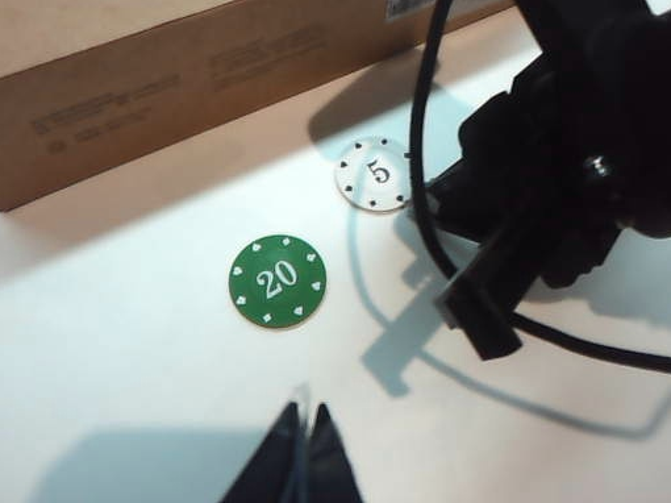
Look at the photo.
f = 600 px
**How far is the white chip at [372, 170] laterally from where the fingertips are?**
Right 0.012 m

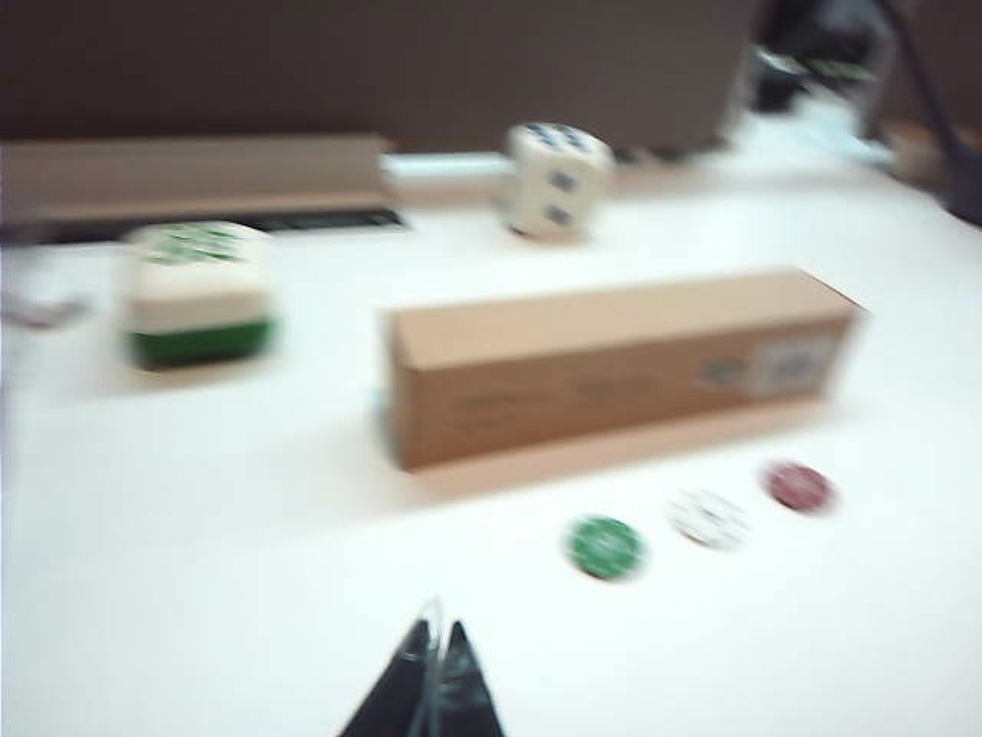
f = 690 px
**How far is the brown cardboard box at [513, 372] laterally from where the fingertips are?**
Right 0.012 m

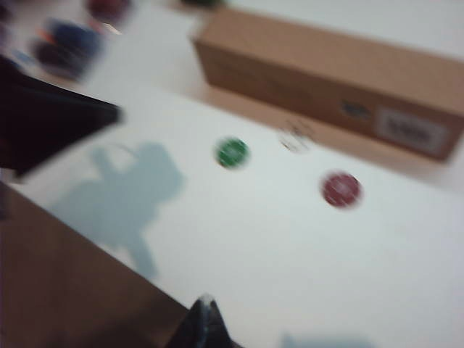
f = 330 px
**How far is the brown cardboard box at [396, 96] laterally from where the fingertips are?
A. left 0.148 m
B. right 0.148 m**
B

